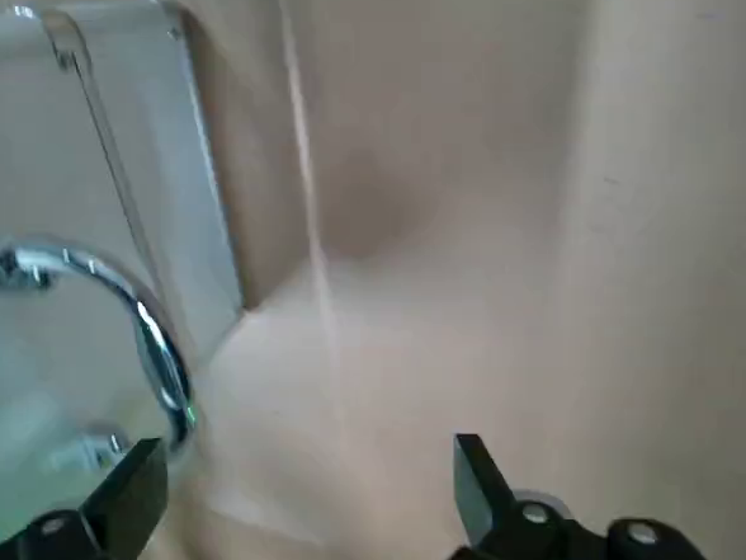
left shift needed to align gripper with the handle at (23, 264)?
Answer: yes
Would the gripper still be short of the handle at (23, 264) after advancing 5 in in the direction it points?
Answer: no
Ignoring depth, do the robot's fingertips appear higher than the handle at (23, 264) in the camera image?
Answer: no
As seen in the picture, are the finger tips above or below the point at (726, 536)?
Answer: above
